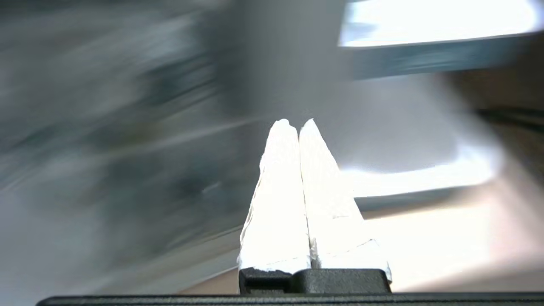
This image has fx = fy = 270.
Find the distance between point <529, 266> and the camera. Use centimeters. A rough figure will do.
43
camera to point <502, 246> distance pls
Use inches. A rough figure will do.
17
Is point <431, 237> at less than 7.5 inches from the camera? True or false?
False.
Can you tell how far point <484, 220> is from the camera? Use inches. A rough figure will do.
19
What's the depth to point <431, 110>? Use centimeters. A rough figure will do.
60
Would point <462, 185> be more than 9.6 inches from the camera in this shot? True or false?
True.
